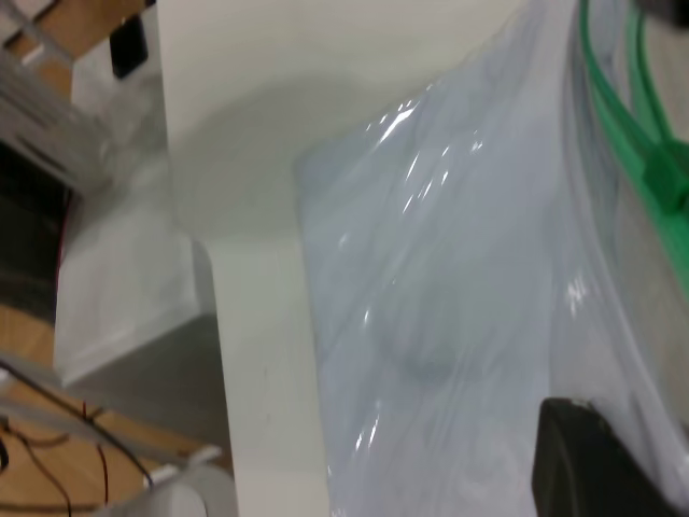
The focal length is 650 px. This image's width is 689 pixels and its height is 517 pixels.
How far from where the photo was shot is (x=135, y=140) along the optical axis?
1.177m

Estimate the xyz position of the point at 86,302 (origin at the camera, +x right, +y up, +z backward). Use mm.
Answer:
(-405, -61, -1061)

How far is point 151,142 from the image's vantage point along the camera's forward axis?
1.146m

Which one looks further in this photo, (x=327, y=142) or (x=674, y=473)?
(x=327, y=142)

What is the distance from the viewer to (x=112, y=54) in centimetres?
133.2

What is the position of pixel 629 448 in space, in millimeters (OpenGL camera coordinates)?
(55, -35, -125)

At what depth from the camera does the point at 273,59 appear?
455 millimetres

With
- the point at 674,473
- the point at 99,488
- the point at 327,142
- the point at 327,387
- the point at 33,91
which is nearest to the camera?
the point at 674,473

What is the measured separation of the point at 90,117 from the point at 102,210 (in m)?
0.199

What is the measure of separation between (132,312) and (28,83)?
0.430 meters

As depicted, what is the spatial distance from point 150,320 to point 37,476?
862 millimetres

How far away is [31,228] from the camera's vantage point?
115.8 centimetres

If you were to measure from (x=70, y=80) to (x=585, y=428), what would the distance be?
155.2 cm

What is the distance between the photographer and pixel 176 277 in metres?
0.963

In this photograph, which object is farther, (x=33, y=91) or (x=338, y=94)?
(x=33, y=91)

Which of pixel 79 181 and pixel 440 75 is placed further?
pixel 79 181

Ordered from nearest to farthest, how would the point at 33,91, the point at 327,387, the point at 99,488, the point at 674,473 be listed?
the point at 674,473
the point at 327,387
the point at 33,91
the point at 99,488

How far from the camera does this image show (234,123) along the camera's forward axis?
1.467 ft

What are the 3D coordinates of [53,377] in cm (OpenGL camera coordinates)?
(-46.7, -18.6, -108.0)

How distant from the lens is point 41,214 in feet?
3.813

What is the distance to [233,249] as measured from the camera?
0.391m

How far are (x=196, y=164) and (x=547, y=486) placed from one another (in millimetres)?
380

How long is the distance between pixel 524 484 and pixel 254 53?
348 mm
